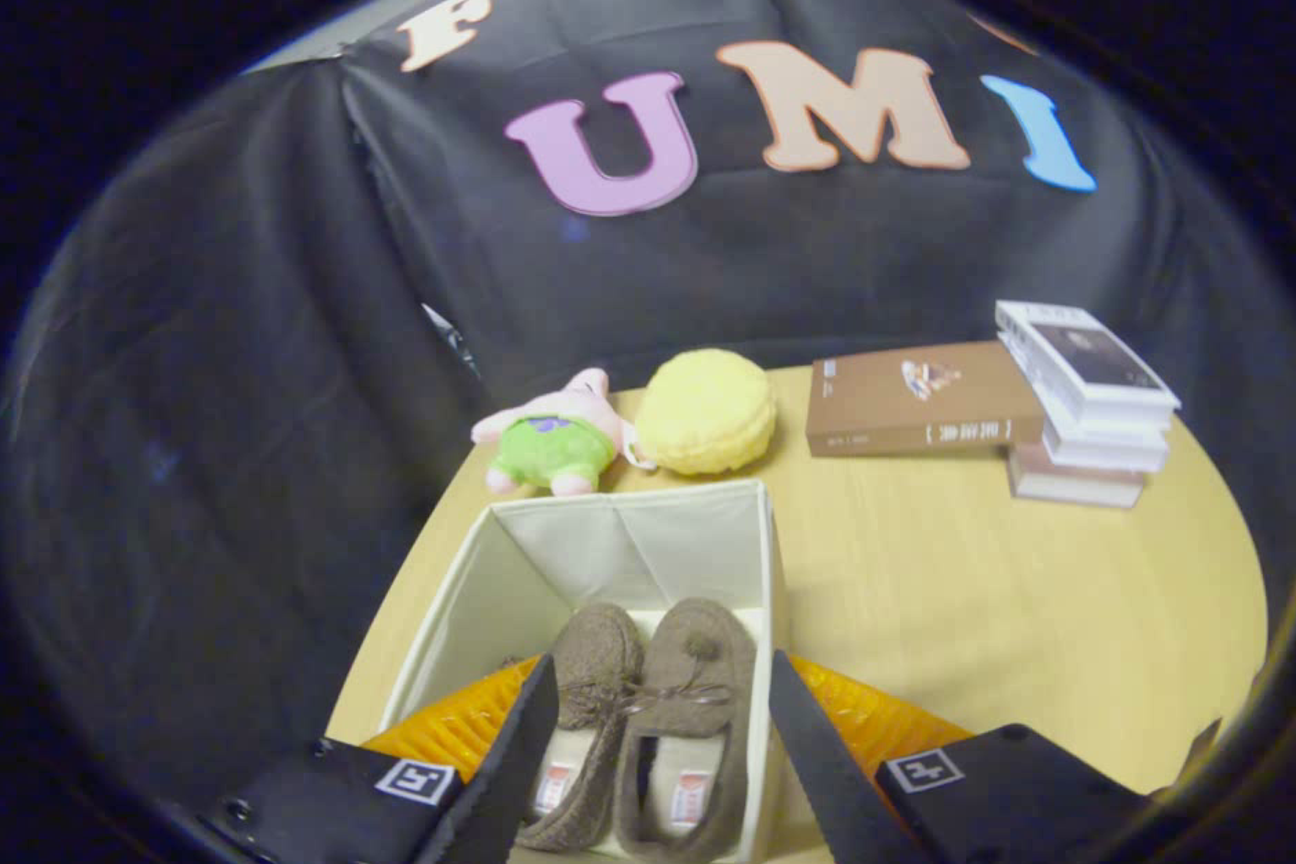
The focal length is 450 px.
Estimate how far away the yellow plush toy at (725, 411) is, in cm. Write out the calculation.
Physical size ~ 15.0 cm
Edge pixels: (639, 411), (776, 411)
Apparent size = 776 - 639 = 137 px
Depth = focal length * physical size / apparent size = 450 * 15.0 / 137 = 49.3 cm
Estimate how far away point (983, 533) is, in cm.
36.5
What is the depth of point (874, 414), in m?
0.457
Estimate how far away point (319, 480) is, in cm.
50.2
